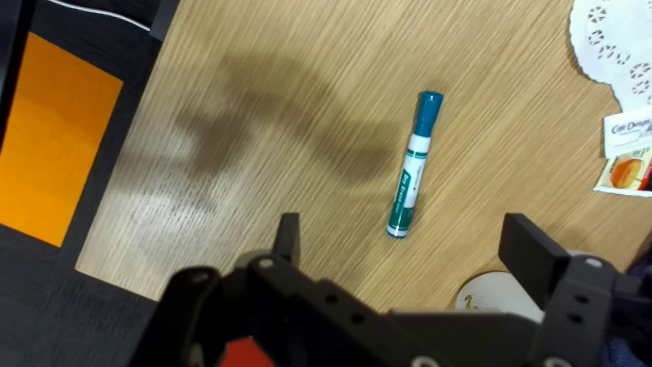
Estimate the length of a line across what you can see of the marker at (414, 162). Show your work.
Real size ≈ 12.9 cm
Edge pixels: (396, 237), (432, 91)
Size in the image = √((432 - 396)² + (237 - 91)²) = 150 px
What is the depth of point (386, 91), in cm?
29.7
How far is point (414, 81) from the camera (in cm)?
29.5
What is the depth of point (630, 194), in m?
0.348
